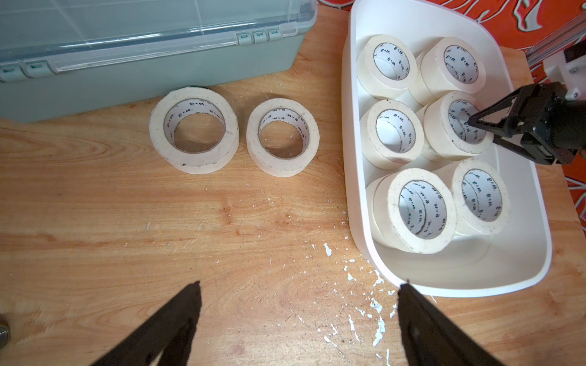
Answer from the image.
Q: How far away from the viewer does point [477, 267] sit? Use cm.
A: around 34.3 cm
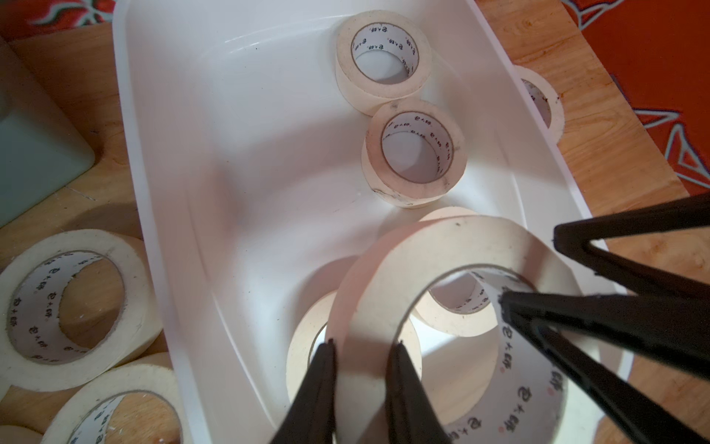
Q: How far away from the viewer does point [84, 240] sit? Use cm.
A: around 20.8 cm
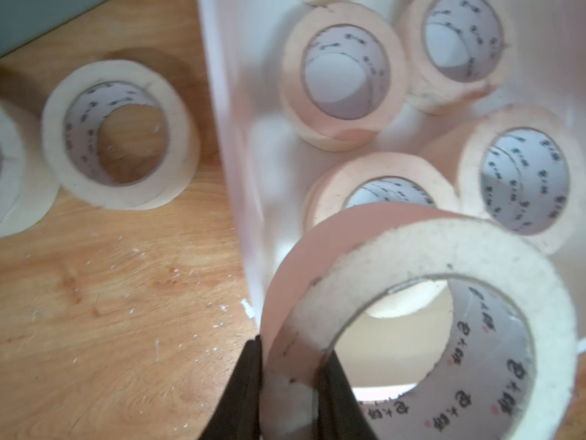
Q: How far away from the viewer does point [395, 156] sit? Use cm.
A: around 18.5 cm
